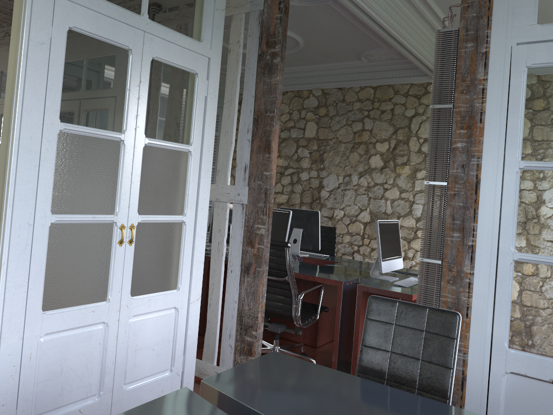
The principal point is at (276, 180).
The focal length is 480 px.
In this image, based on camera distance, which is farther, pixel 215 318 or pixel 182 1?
pixel 215 318

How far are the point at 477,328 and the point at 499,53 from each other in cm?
134

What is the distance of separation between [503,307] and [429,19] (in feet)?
9.09

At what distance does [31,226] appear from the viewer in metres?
2.12

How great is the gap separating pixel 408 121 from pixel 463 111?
3.29 metres

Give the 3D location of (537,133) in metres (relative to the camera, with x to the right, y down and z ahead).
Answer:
(1.22, -0.22, 2.23)

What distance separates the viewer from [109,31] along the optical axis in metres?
2.41

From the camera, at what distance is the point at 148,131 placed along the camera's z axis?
8.74ft

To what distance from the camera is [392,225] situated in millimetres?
4046

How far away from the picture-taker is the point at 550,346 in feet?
7.05

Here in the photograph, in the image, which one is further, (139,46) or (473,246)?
(139,46)

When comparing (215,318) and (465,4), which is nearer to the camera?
(465,4)

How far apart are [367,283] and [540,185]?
1725 millimetres

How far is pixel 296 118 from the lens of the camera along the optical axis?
6.50 metres

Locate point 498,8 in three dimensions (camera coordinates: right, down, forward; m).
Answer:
(1.09, -0.85, 2.35)

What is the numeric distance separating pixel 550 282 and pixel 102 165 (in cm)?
221

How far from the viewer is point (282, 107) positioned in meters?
6.63

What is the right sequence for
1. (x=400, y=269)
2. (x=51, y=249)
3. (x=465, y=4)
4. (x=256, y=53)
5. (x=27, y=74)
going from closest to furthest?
(x=27, y=74) → (x=51, y=249) → (x=465, y=4) → (x=256, y=53) → (x=400, y=269)

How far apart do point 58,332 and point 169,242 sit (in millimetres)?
776

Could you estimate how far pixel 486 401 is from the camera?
227 centimetres

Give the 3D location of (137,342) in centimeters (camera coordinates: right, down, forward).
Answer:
(-78, 90, 268)

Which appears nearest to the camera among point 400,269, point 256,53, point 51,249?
point 51,249

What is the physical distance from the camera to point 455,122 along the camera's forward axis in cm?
242
